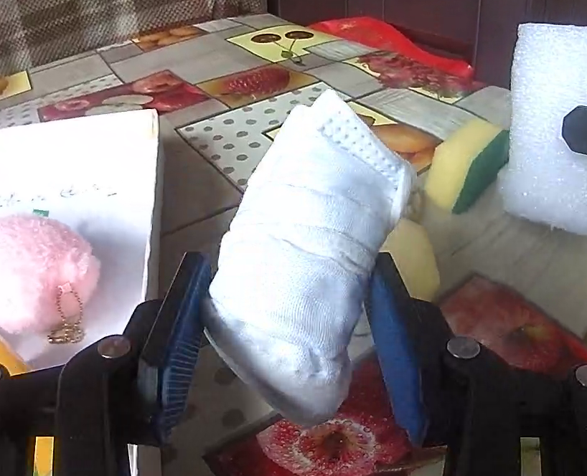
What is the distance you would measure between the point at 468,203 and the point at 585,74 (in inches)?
5.04

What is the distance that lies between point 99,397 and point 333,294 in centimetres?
5.6

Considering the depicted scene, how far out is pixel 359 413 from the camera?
16.7cm

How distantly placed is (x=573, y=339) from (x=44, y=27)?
77.0 centimetres

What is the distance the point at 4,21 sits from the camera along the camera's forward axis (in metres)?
0.530

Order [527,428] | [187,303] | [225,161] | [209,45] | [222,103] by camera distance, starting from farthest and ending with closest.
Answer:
[209,45]
[222,103]
[225,161]
[187,303]
[527,428]

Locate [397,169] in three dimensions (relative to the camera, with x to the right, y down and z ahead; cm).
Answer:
(2.7, -1.8, 11.3)

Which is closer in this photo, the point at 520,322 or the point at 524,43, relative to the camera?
the point at 524,43

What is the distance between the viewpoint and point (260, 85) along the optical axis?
423 mm

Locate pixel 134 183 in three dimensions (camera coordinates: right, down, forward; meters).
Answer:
(-0.110, -0.035, 0.292)

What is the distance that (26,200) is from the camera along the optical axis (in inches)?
10.86

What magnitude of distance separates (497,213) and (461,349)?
0.208 metres

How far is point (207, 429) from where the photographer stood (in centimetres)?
16.4

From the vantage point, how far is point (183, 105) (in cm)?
39.4

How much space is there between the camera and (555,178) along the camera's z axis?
168 millimetres

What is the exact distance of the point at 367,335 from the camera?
0.199 m

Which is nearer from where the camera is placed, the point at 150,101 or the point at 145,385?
the point at 145,385

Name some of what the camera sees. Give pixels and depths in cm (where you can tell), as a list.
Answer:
- white box (151, 193)
- white rolled cloth (313, 221): 10.4 cm
- pink pompom (28, 272): 16.9 cm
